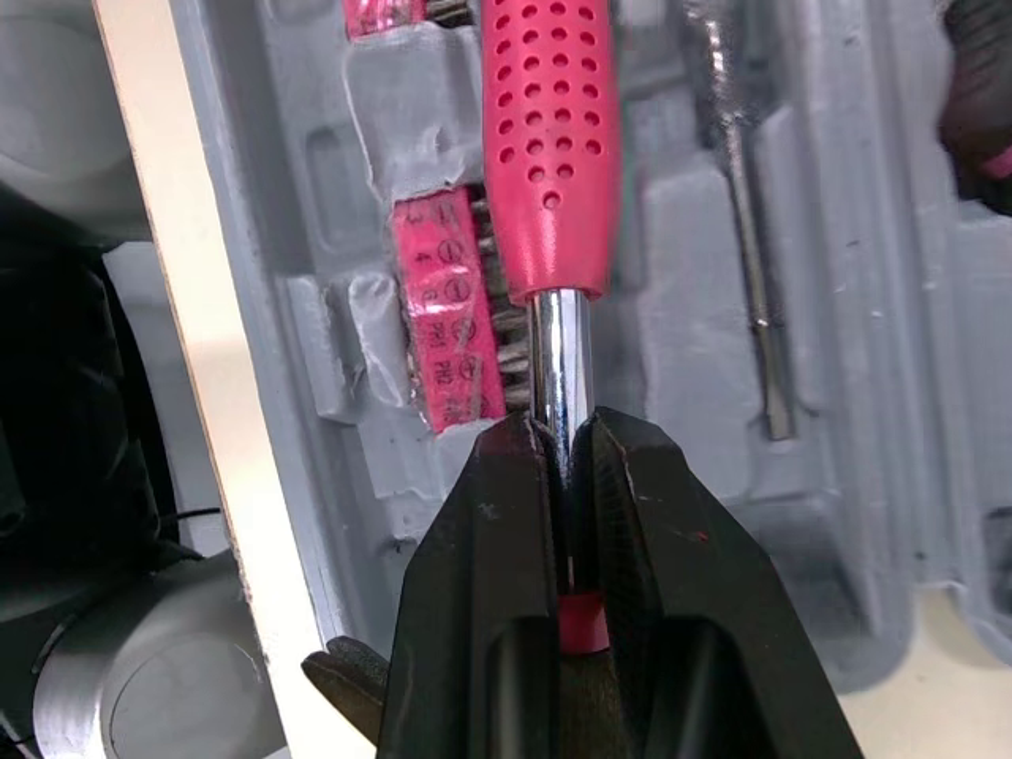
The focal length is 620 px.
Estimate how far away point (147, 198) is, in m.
0.15
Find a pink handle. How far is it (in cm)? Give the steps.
Position in the image: (549, 106)
Opposite edges: (486, 152), (619, 149)
Size in the image = √((619 - 486)² + (152 - 149)²) = 133 px
Physical size ≈ 2.2 cm
Distance from the camera = focal length × physical size / size in the image = 620 × 2.2 / 133 = 10.3 cm
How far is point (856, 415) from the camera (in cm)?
11.1
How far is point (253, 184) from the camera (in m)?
0.13
